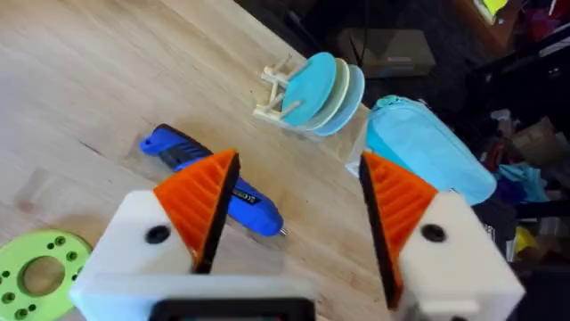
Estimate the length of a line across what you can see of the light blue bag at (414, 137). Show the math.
Actual span ≈ 21.9 cm
Edge pixels: (369, 112), (496, 182)
Apparent span = √((496 − 369)² + (182 − 112)²) = 145 px
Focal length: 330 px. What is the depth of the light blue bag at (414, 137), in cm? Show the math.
Distance from the camera = focal length × actual span ÷ apparent span = 330 × 21.9 ÷ 145 = 49.8 cm
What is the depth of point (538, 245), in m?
1.570
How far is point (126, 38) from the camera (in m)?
0.434
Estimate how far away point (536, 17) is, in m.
2.829
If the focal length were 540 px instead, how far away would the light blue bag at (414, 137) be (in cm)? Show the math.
Distance from the camera = focal length × actual span ÷ apparent span = 540 × 21.9 ÷ 145 = 81.6 cm
